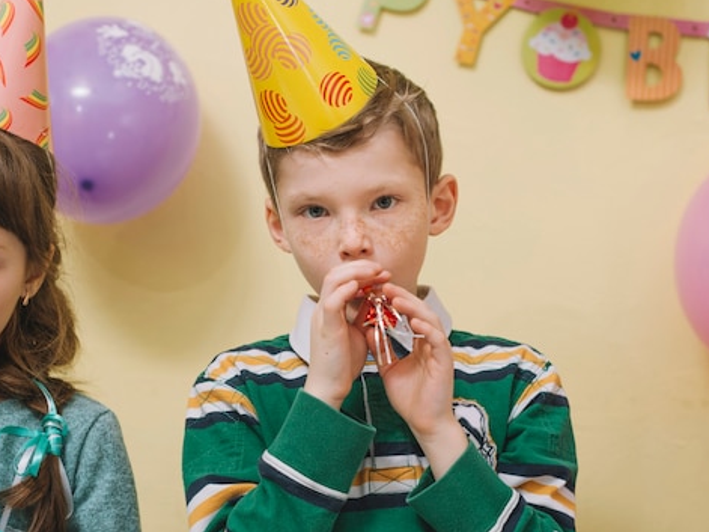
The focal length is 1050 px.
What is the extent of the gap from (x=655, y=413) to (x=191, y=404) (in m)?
0.93

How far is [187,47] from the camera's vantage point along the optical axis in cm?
180

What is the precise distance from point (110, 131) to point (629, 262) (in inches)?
35.1

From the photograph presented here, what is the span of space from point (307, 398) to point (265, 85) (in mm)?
334

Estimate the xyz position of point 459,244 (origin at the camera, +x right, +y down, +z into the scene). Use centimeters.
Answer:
(18, -4, 179)

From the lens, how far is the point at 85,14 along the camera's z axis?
1.80 meters

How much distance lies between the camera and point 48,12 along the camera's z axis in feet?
5.94

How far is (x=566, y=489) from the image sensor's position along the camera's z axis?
1.11 m

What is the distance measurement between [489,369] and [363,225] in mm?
232

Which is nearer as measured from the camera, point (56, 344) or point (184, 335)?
point (56, 344)

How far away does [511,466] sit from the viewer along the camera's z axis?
1.11 metres

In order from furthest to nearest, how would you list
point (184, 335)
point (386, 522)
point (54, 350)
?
1. point (184, 335)
2. point (54, 350)
3. point (386, 522)

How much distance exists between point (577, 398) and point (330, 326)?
2.76ft

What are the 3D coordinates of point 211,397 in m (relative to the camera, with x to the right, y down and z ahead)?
(-0.15, 0.14, 1.13)

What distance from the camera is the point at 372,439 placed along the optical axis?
1051 millimetres

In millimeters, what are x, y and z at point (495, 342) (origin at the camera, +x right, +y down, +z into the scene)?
(164, 89, 1213)

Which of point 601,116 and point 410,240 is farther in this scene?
point 601,116

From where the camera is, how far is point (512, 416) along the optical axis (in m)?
1.14

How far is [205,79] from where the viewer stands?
1.80m

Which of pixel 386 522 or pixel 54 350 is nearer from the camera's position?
pixel 386 522

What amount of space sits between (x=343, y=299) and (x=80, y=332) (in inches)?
34.2

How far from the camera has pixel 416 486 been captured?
1.07 metres

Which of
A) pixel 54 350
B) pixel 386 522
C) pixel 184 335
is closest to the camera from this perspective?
pixel 386 522
